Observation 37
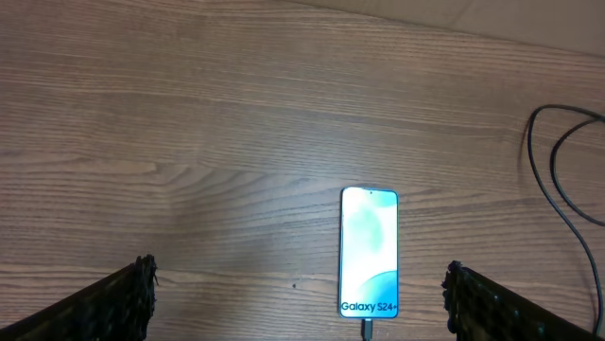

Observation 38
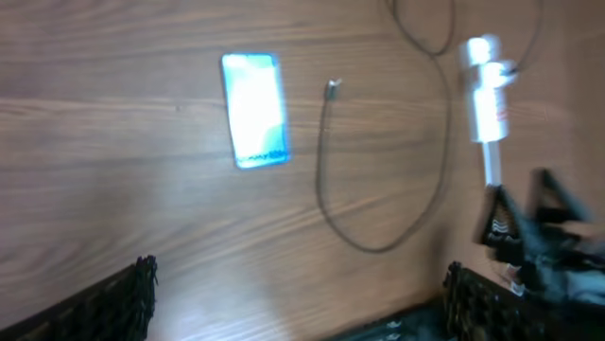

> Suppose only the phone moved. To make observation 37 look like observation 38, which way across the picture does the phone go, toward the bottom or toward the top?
toward the top
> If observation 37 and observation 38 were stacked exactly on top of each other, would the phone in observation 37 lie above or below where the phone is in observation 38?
below
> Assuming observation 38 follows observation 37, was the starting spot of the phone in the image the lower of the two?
yes
